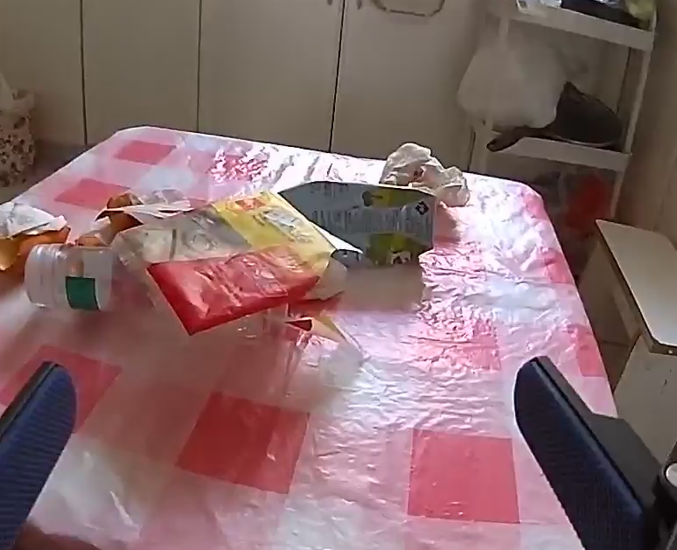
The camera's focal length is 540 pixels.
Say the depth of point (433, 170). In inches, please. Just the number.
19.5
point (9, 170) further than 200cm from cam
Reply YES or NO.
NO
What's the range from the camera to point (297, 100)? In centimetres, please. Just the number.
131.9
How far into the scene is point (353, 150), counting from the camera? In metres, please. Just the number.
1.362
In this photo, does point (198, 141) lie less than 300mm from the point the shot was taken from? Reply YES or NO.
NO
